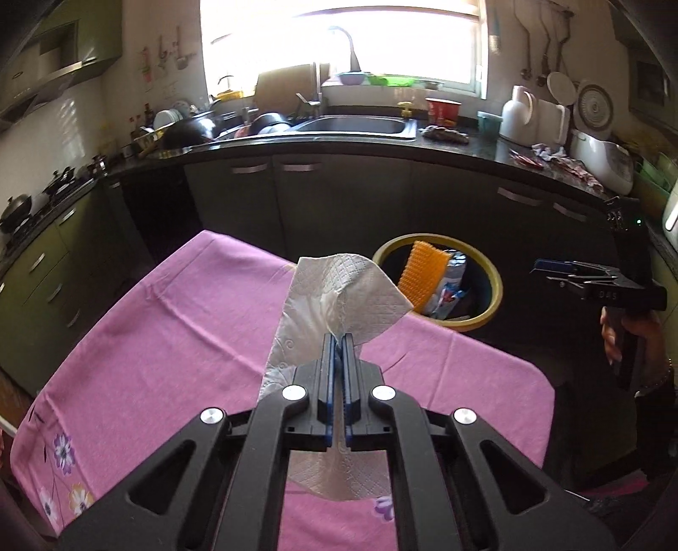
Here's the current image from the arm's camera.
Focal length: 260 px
**Give the pixel coordinates of a sink. (Use N/A if it's out of view.)**
(356, 125)

**Where in the image can you see the white paper towel? (Use N/A if it's out of view.)**
(339, 296)

**Locate an orange foam sleeve and estimate the distance from the camera (metres). (Use N/A if it's out of view.)**
(422, 276), 0.405 meters

**How far away from the viewer does the dark kitchen counter @ (468, 150) sit? Report lengths in metres. (Use N/A if it's out of view.)**
0.564

